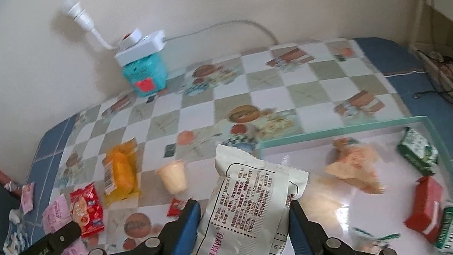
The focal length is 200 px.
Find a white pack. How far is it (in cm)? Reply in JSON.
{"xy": [250, 215], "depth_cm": 10.8}
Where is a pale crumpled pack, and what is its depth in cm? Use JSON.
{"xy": [354, 169], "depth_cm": 17.2}
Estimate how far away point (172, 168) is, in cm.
25.3
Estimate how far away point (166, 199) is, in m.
0.268
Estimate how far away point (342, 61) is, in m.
0.358
